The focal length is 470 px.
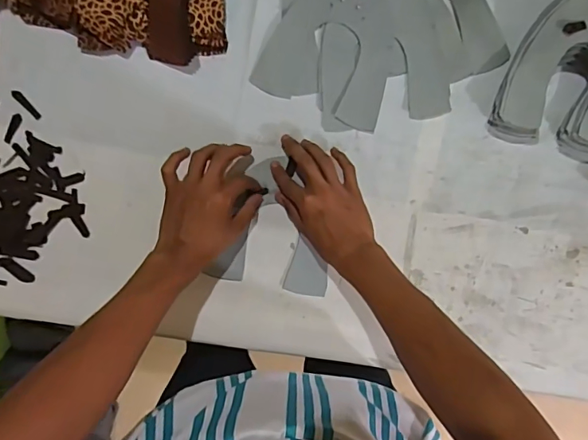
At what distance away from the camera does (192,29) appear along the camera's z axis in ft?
1.823

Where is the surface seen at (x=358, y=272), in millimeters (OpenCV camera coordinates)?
(69, 56, 487)

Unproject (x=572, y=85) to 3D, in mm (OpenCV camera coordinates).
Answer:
(345, -165, 567)

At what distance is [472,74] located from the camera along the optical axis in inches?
22.43

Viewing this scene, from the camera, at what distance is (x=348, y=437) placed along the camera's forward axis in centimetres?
37.6

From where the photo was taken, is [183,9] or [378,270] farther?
[183,9]

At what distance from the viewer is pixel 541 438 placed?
289 millimetres

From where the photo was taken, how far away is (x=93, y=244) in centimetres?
59.1

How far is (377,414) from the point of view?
0.449 meters

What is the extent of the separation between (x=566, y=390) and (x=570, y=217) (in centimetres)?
23.4

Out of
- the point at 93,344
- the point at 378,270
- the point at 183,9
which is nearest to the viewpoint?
the point at 93,344

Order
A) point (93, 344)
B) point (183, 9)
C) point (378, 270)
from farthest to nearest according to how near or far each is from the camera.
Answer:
point (183, 9) > point (378, 270) > point (93, 344)

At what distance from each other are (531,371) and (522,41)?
41.8 centimetres

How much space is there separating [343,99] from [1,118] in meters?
0.399

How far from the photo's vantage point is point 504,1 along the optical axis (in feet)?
1.828

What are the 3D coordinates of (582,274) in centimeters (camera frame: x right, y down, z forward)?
(37.9, 7.2, 58.4)

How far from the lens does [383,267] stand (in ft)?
1.554

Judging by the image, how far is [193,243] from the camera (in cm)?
49.7

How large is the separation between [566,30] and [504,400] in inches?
16.47

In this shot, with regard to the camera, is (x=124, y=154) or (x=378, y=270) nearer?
(x=378, y=270)

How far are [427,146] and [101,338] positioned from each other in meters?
0.418

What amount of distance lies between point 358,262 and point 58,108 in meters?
0.395

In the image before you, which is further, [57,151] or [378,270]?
[57,151]
